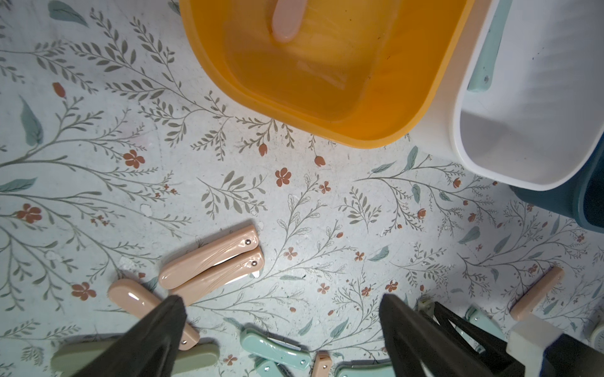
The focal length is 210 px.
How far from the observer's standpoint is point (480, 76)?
0.645ft

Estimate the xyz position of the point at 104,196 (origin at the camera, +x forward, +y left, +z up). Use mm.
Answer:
(178, 153, -7)

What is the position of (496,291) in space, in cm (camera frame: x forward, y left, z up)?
(30.3, -30.0, -14.0)

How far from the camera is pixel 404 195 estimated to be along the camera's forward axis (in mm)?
232

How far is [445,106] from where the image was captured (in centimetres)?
14.9

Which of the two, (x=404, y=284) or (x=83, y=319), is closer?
(x=83, y=319)

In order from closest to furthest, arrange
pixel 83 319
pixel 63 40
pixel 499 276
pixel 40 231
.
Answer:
pixel 63 40 < pixel 40 231 < pixel 83 319 < pixel 499 276

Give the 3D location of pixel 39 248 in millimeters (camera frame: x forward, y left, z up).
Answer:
(178, 209, -48)

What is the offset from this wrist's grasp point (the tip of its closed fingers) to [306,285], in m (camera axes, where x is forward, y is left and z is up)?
(0.147, -0.022, -0.055)

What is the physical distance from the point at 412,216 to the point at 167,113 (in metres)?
0.265

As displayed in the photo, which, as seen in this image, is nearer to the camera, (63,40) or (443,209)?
(63,40)

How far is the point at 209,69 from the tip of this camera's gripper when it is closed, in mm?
119

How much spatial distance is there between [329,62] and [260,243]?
0.565ft

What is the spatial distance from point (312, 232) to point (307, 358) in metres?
0.153

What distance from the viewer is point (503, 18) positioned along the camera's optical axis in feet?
0.602

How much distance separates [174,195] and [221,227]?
50 mm

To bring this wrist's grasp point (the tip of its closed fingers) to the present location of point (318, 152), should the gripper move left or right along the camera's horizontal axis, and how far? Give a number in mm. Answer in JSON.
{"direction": "right", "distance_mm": 30}

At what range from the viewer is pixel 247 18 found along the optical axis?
16.4 centimetres

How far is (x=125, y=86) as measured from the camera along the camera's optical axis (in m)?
0.162

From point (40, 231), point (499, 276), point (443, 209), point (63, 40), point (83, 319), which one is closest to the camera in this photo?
point (63, 40)

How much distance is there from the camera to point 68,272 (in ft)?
0.613

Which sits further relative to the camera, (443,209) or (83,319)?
(443,209)

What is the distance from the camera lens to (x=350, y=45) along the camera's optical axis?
0.599ft

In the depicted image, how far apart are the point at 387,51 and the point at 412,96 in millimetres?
61

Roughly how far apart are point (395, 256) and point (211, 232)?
21.2 centimetres

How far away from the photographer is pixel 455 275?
0.279m

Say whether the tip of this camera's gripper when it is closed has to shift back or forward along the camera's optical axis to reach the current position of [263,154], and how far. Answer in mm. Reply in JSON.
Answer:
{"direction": "forward", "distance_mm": 99}
